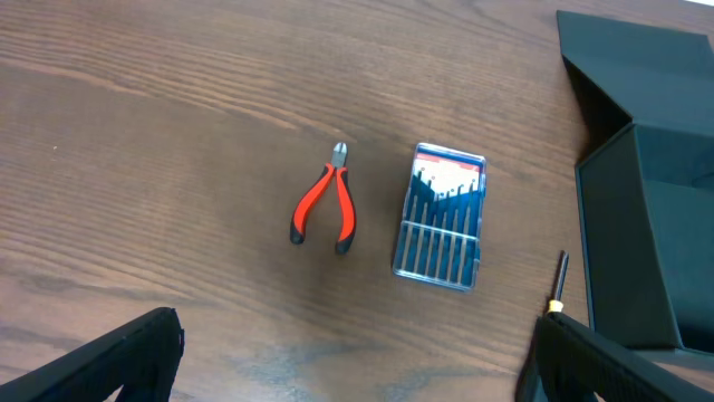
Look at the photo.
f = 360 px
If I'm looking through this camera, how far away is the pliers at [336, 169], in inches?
13.6 inches
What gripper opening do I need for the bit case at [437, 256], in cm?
7.2 centimeters
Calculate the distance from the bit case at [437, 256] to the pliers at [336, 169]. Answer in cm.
12.3 centimeters
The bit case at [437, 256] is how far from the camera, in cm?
31.6 centimeters
